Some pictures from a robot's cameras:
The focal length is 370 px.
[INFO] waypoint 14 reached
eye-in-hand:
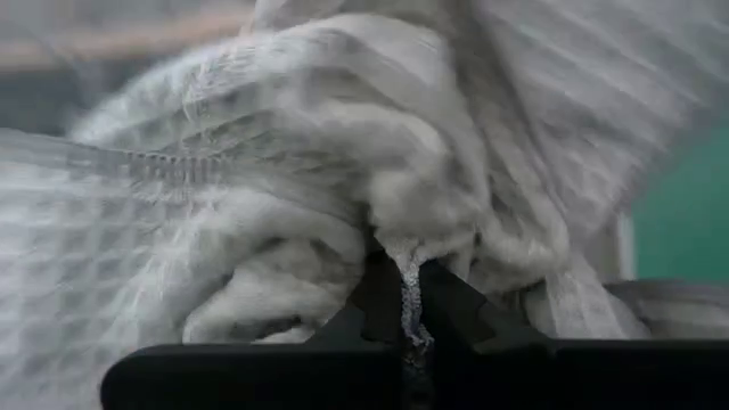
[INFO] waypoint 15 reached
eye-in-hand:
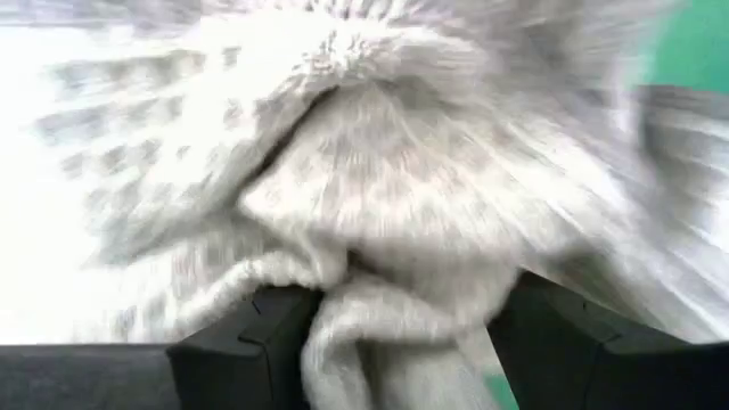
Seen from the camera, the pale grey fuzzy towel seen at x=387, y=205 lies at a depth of 7.8 centimetres.
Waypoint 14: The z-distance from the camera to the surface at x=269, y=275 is 10.7 centimetres.
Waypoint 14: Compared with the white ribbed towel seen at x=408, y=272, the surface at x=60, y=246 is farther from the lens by 3.5 centimetres.
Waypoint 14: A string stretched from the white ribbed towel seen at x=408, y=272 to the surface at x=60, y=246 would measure 12.1 centimetres.
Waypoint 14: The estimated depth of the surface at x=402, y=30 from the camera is 10.6 centimetres.
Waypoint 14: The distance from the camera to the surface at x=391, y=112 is 10.3 centimetres.
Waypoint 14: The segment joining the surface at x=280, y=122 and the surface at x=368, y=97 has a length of 2.6 centimetres.
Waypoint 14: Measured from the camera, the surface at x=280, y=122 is 10.7 centimetres away.
